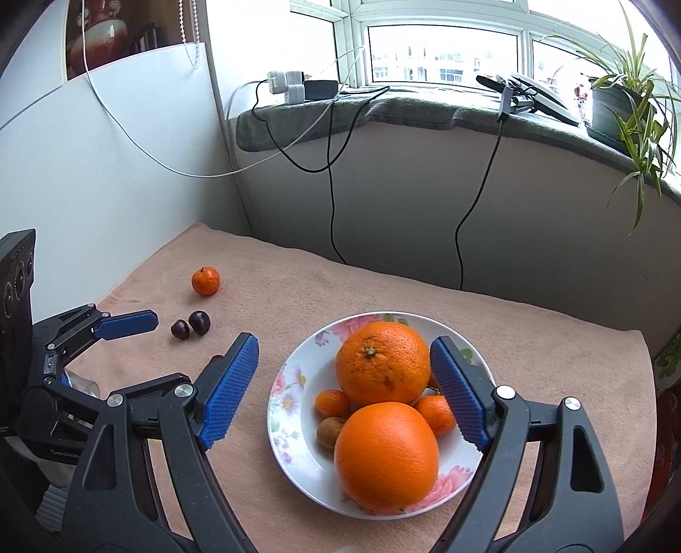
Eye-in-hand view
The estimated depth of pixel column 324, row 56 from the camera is 30.2 in.
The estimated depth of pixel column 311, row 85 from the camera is 15.5 in.
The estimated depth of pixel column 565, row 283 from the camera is 13.1 in.
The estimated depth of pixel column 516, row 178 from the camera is 11.4 in.
